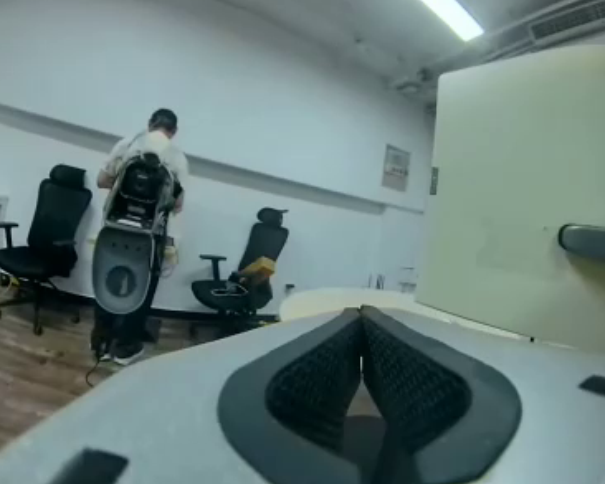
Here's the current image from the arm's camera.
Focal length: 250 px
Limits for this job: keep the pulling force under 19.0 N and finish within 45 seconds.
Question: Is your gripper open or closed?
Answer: Your gripper is closed, with its fingertips meeting.

Question: Report the point-to-point distance between the point at <260, 223> and the spot at <531, 200>.
Answer: My estimate is 7.3 ft.

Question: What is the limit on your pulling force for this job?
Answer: The pulling force must stay under 19.0 N.

Question: How far does the camera sit from the point at <351, 56>?
Answer: The depth is 7.6 ft.

Question: Estimate how far from the lens the spot at <531, 200> is.
Answer: Roughly 0.6 ft from the viewpoint.

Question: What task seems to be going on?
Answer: You seem to be near a pale door or panel with a handle, possibly to open or close it.

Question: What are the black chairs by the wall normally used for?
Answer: Sitting on

